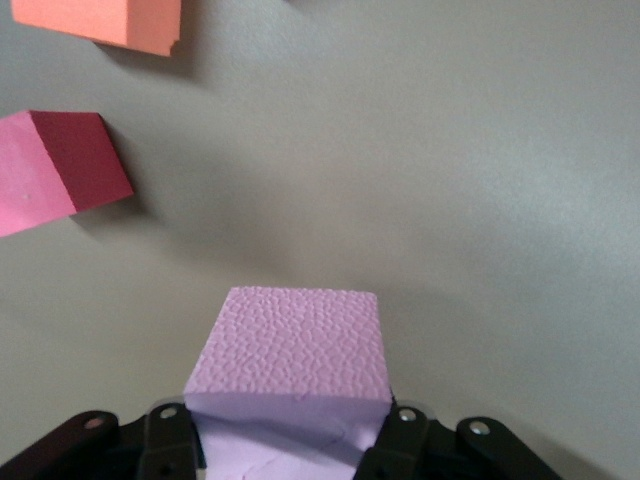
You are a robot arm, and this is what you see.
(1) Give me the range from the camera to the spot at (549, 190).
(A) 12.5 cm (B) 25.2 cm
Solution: (B) 25.2 cm
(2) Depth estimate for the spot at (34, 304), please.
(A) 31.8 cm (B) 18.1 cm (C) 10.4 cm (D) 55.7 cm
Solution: (A) 31.8 cm
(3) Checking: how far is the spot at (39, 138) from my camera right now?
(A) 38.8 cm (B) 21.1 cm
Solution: (B) 21.1 cm
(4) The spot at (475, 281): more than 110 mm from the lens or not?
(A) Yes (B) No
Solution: (A) Yes
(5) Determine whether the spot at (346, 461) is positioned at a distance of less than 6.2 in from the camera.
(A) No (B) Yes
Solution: (B) Yes
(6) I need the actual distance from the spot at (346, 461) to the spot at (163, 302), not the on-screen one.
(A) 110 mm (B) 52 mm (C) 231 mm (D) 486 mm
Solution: (C) 231 mm
